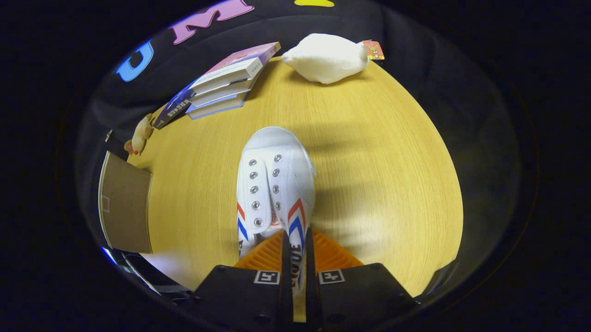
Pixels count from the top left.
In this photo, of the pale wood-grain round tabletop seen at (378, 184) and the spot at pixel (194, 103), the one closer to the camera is the pale wood-grain round tabletop seen at (378, 184).
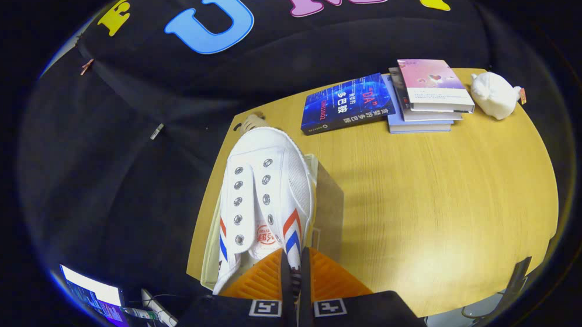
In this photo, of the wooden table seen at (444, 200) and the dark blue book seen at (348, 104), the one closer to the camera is the wooden table.
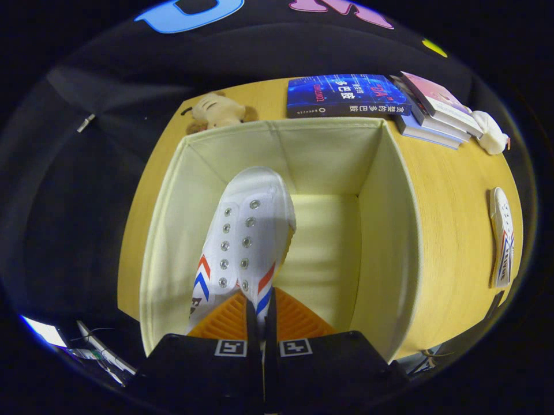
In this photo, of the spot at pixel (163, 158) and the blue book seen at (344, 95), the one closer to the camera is the blue book seen at (344, 95).
